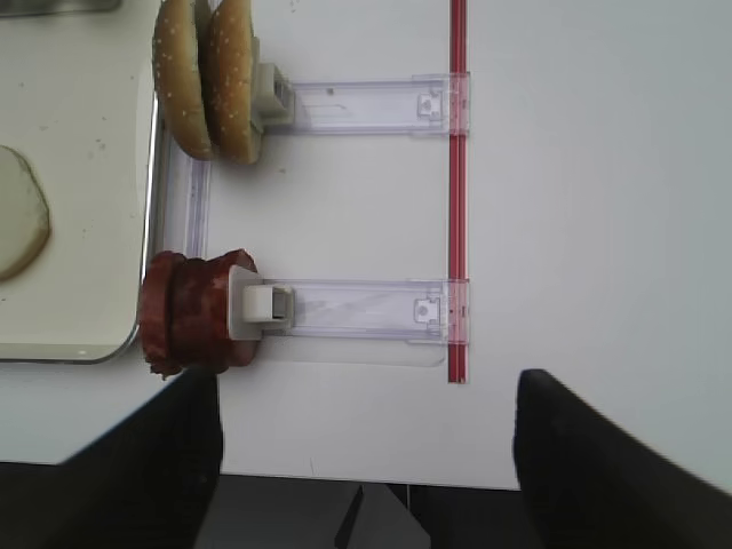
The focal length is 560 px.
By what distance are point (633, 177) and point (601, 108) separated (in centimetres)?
4.7

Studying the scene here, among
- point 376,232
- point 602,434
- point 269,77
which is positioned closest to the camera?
point 602,434

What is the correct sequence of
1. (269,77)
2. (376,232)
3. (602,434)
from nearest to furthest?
(602,434) → (269,77) → (376,232)

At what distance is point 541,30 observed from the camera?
13.78 inches

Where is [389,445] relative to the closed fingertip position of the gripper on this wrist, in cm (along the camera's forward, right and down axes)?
(20.4, 1.2, 7.6)

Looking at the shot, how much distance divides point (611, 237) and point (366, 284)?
0.146 meters

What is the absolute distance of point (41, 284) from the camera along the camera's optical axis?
1.169 ft

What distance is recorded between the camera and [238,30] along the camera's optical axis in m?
0.280

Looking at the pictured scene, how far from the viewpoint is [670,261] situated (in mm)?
322

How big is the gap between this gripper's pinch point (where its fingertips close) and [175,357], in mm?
200

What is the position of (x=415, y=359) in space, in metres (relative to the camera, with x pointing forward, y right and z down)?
(0.328, 0.027, 0.060)

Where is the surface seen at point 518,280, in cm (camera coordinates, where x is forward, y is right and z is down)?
(32.9, 8.8, 1.4)

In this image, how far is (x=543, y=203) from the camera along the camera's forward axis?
334 millimetres

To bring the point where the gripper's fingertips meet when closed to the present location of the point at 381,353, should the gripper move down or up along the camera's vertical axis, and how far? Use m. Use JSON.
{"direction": "down", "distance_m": 0.024}

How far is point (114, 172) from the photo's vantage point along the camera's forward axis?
1.189 ft

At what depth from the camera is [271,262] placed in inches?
13.58

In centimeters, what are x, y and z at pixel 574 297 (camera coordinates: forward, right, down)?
(32.5, 11.9, 2.4)

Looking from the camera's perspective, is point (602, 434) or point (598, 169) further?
point (598, 169)

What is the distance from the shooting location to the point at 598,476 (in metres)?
0.081

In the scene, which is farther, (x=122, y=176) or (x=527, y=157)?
(x=122, y=176)

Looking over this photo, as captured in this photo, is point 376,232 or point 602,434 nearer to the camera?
point 602,434

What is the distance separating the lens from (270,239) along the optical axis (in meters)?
0.347

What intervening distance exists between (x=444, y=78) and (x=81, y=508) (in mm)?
327

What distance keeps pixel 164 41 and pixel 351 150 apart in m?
0.124

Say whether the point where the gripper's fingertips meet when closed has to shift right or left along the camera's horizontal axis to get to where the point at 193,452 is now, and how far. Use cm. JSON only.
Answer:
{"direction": "left", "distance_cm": 3.2}

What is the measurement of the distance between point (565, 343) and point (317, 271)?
0.497 ft

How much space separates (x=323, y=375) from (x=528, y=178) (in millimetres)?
171
